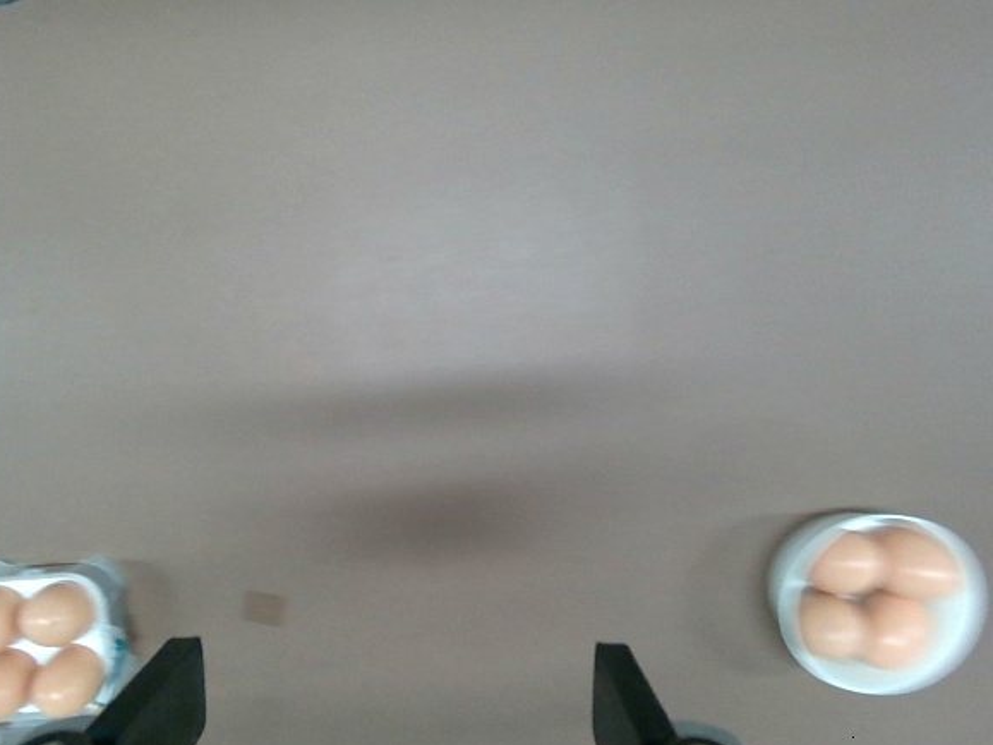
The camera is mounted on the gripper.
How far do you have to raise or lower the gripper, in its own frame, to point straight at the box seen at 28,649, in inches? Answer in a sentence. For the arm to point straight at the box seen at 28,649, its up/down shift in the tool frame is 5.1 in down.
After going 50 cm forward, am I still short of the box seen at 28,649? No.
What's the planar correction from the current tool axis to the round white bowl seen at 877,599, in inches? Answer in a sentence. The in-plane displacement from the gripper axis to the round white bowl seen at 877,599 amounts to 11.6 in right and 3.6 in down.
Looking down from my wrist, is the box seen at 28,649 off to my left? Yes.
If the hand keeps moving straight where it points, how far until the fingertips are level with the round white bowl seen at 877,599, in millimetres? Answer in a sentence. In the gripper's forward direction, the gap from the tips to the round white bowl seen at 877,599 measures 256 mm.
